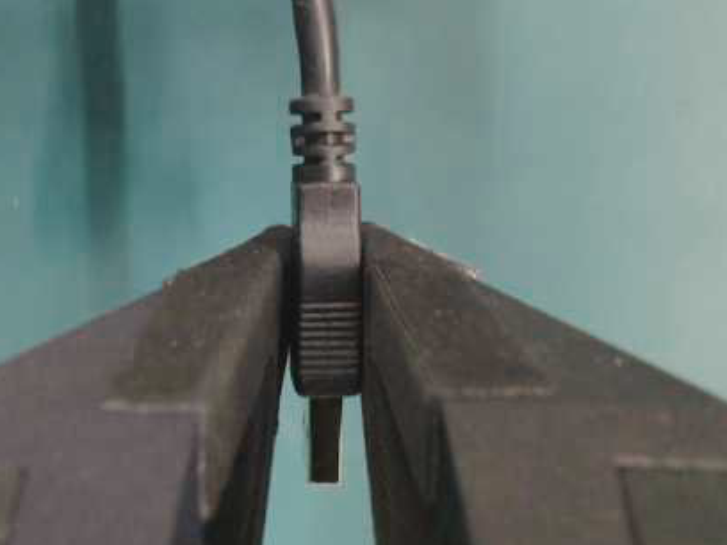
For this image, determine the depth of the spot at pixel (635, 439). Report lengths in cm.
7.7 cm
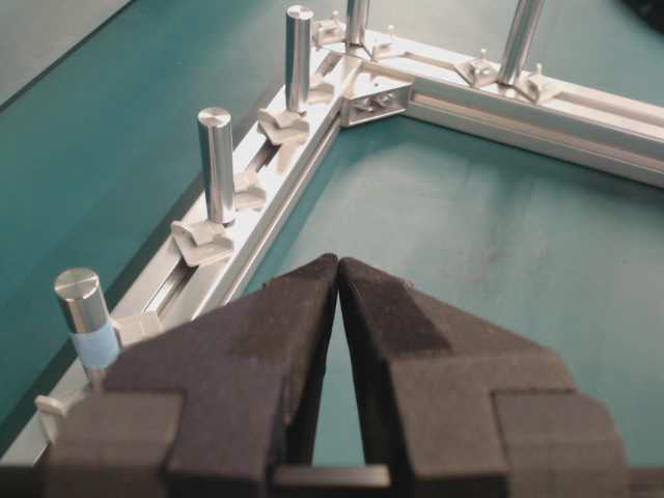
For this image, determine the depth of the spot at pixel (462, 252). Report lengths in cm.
30.9 cm
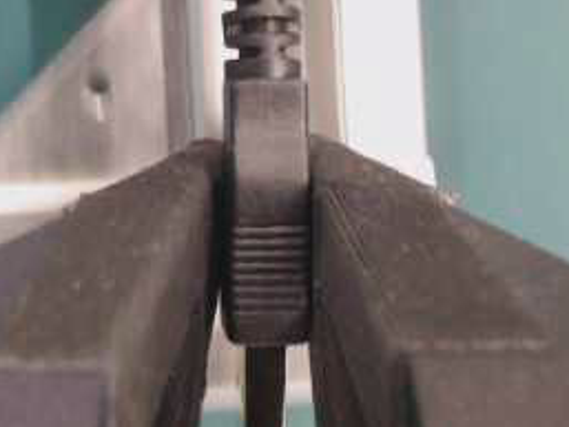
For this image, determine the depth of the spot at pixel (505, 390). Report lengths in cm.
7.8 cm
